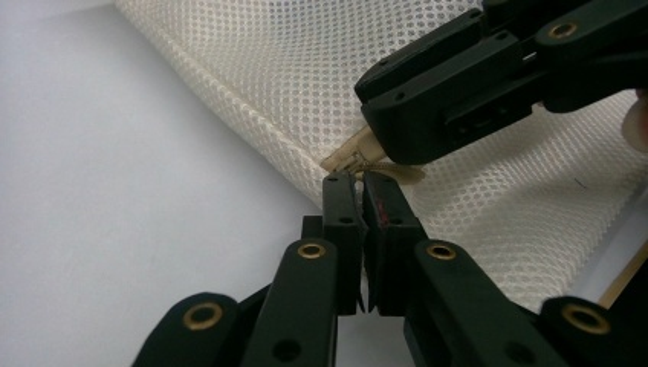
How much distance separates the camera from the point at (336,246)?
0.077 m
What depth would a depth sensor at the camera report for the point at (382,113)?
0.086 m
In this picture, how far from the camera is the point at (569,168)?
0.151 m
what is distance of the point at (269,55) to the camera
0.166 m
